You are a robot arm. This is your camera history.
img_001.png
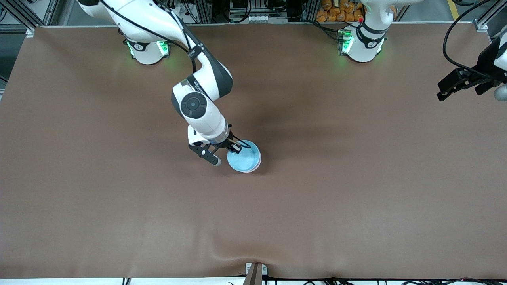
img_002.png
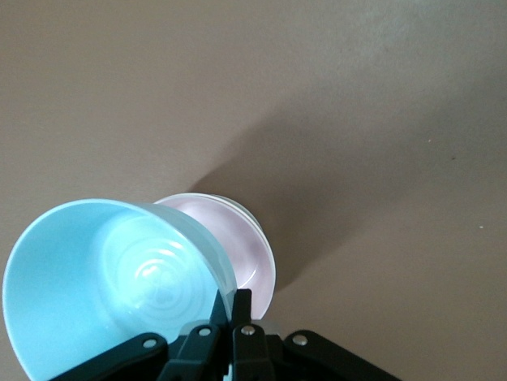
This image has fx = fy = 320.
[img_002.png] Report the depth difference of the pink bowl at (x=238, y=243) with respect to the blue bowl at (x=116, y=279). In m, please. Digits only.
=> 0.056
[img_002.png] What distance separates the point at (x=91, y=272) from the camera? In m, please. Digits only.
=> 0.197
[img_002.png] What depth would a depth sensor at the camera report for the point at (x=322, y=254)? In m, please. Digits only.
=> 0.266
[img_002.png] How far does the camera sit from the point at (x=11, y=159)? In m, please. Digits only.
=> 0.295
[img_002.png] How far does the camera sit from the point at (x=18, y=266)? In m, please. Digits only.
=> 0.167
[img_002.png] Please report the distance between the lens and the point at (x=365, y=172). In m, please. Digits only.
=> 0.248
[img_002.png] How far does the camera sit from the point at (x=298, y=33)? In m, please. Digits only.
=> 0.237
